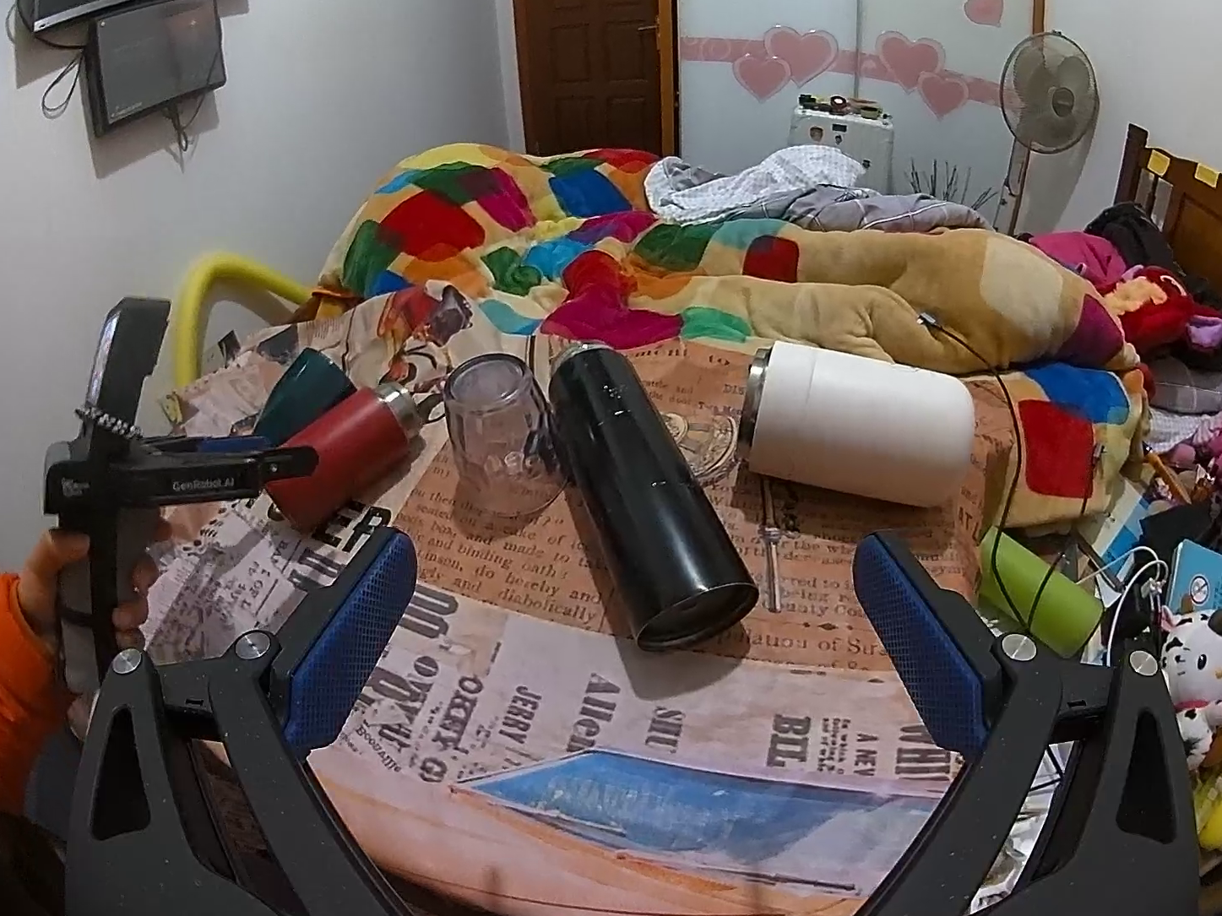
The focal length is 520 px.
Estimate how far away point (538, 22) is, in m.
2.276
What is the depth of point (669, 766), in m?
0.198
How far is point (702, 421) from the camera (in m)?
0.379
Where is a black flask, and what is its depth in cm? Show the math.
Location: (647, 490)
Opposite edges: (592, 518), (691, 469)
Span in pixels = √((691 - 592)² + (518 - 469)²) = 110 px
Real span ≈ 5.7 cm
Depth = focal length · real span / span in pixels = 520 · 5.7 / 110 = 26.9 cm
